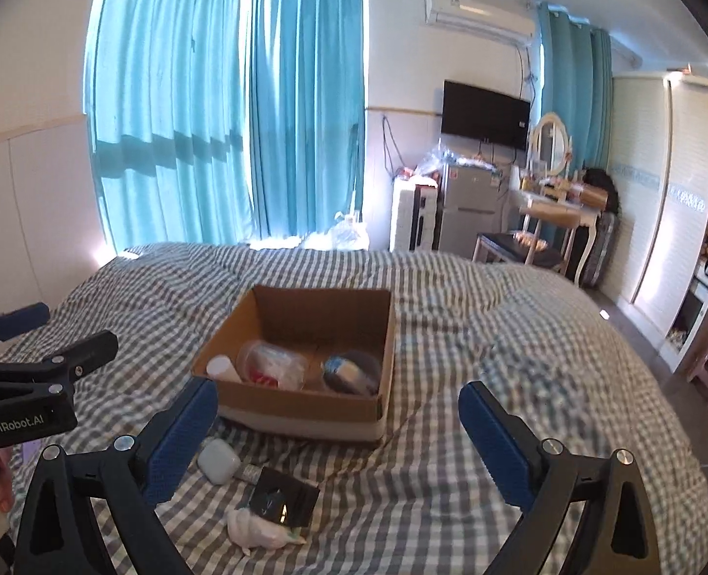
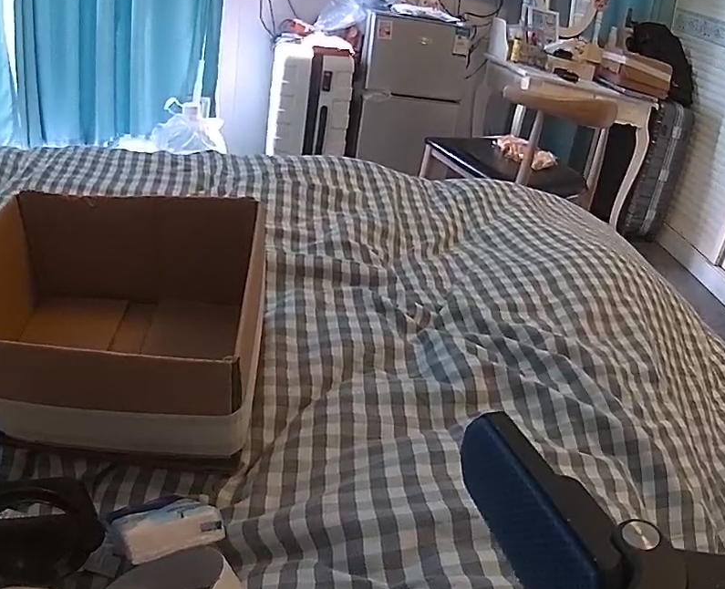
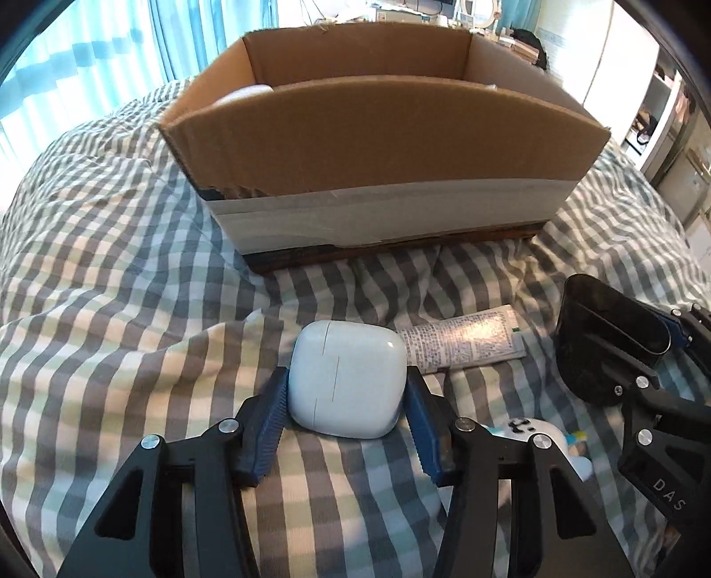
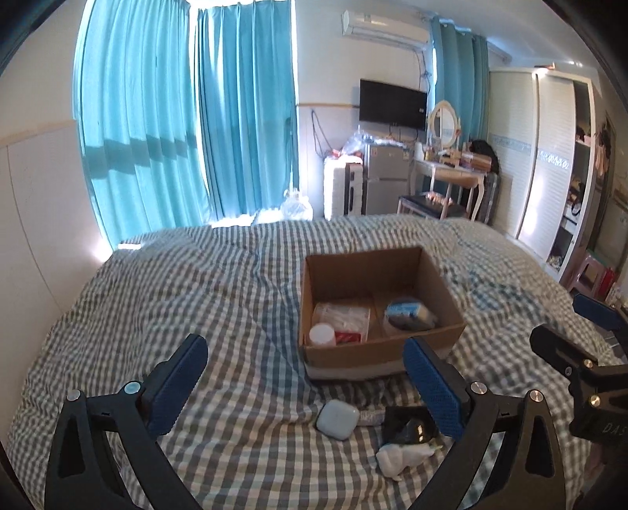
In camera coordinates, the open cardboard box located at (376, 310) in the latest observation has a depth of 42.9 centimeters.
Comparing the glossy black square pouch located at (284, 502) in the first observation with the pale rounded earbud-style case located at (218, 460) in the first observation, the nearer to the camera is the glossy black square pouch.
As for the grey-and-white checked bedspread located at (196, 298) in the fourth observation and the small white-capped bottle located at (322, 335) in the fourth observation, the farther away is the grey-and-white checked bedspread.
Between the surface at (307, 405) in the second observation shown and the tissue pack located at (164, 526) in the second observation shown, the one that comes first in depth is the tissue pack located at (164, 526) in the second observation shown.
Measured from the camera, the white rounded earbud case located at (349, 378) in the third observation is 9.9 centimeters away.
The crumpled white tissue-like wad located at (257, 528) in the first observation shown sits 19.9 centimeters from the camera.
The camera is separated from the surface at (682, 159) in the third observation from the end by 242.4 centimeters.
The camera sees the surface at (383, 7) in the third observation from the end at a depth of 194.3 centimeters.
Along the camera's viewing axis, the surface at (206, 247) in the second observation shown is 45.6 centimeters out.
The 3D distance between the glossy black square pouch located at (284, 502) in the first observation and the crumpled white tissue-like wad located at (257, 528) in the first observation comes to 3.9 centimeters.
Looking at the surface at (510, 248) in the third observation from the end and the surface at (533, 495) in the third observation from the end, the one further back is the surface at (510, 248) in the third observation from the end.
